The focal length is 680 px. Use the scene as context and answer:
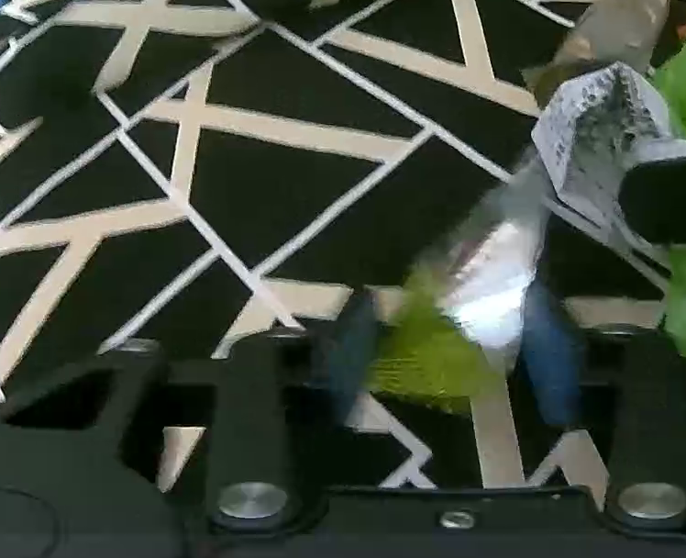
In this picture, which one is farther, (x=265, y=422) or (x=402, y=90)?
(x=402, y=90)

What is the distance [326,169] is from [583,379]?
0.432 feet

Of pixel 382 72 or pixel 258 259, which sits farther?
pixel 382 72

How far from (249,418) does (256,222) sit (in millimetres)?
126

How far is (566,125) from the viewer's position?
0.523 feet

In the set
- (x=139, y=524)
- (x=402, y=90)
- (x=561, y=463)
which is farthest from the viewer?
(x=402, y=90)

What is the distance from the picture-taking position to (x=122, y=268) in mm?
203

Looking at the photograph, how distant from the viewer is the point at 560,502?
0.203ft

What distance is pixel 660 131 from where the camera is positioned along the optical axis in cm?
14.7

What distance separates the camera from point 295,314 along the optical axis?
7.23 inches

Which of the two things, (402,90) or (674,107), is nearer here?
(674,107)

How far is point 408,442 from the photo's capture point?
0.16 m

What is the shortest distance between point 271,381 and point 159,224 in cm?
13.3

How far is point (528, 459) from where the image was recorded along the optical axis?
0.15m

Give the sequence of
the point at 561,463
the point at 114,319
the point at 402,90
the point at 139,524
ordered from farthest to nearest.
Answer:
the point at 402,90, the point at 114,319, the point at 561,463, the point at 139,524

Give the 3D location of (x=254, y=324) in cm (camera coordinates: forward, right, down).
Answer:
(18.4, -2.4, 1.3)

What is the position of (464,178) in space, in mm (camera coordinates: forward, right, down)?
(195, 35, -29)

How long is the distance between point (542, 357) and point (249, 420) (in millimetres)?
49

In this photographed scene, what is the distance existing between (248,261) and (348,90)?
0.230 ft

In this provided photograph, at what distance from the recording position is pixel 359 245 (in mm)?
190

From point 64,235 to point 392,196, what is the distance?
0.358ft

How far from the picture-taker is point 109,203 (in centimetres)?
21.8

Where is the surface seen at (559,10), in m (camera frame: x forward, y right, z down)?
(0.224, 0.077, -0.096)
